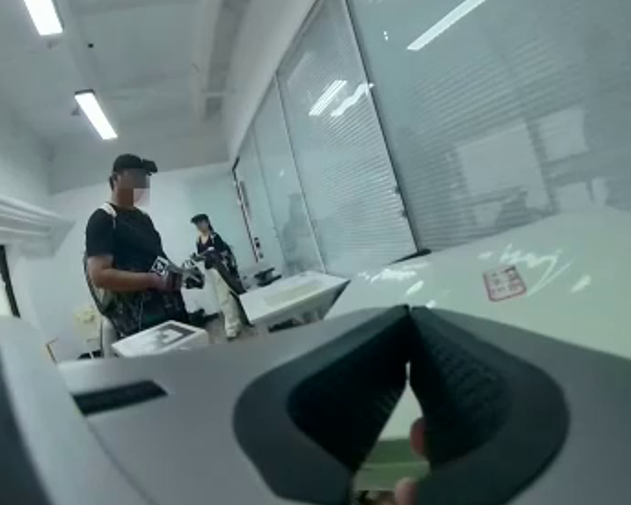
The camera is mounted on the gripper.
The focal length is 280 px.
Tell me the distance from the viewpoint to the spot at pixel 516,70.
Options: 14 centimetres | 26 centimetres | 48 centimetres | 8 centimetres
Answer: 48 centimetres
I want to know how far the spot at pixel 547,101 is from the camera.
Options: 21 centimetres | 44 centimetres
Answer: 44 centimetres
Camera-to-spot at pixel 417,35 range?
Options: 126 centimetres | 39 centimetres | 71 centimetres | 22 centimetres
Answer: 71 centimetres
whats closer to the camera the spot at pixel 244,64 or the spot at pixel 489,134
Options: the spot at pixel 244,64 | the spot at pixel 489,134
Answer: the spot at pixel 489,134
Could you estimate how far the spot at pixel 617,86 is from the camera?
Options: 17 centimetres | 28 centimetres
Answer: 28 centimetres
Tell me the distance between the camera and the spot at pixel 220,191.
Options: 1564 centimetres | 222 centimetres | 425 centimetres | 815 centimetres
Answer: 425 centimetres
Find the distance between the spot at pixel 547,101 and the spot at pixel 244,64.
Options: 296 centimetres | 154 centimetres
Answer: 296 centimetres
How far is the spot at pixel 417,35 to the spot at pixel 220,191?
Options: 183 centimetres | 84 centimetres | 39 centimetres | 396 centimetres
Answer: 396 centimetres
